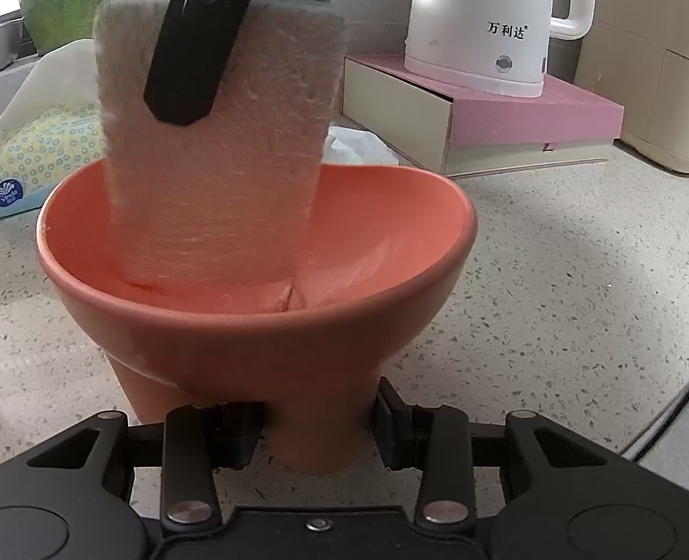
What's the as-the-crow-flies distance from the orange bowl at 261,329 to the pink box at 512,119, in millimetres? Tell me briefly.
Answer:
Approximately 325mm.
the pink box at 512,119 or the sponge at 214,177 nearer to camera
Tell me briefly.
Answer:
The sponge, it seems.
what is distance of the orange bowl at 261,329 to the camera
In millimetres, please. Tell me briefly.
Answer:
I'd estimate 75mm.
